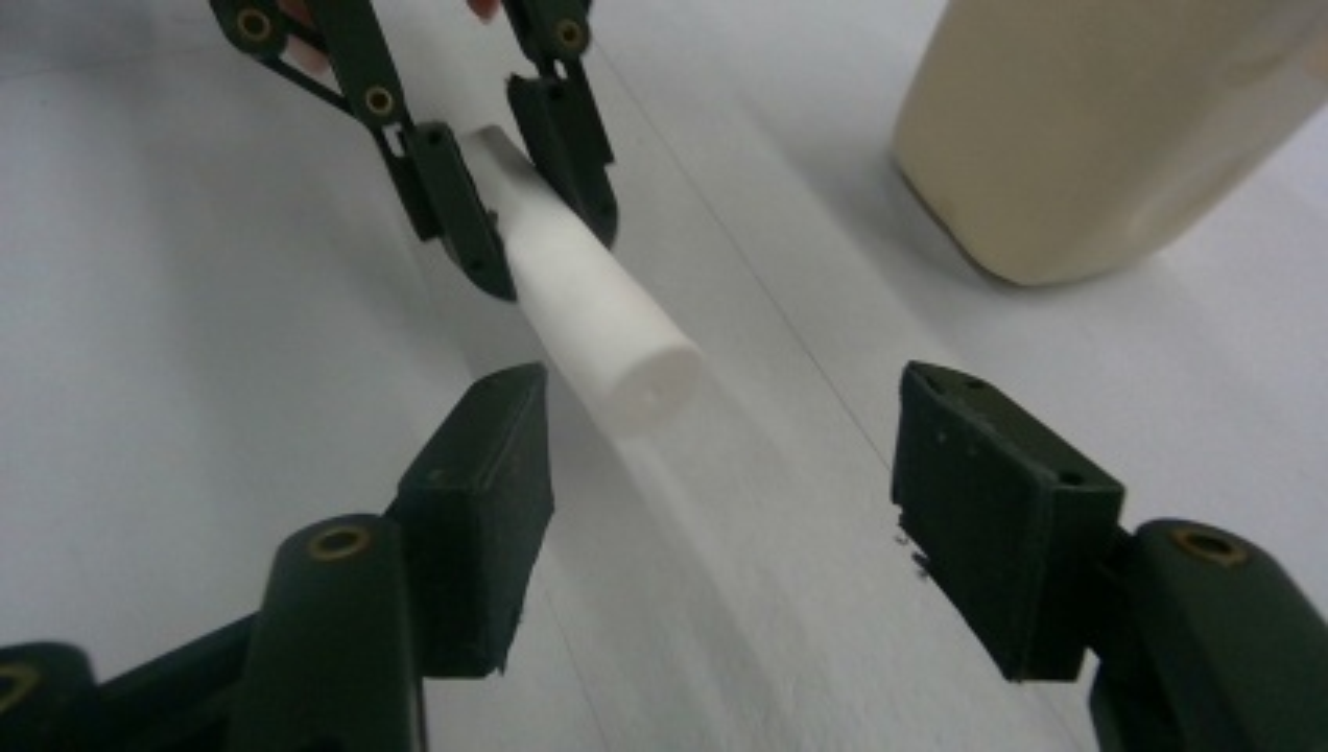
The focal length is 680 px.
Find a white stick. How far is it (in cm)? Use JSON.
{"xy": [624, 355], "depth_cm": 12.1}
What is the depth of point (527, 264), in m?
0.141
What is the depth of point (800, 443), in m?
0.179
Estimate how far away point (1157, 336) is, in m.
0.213
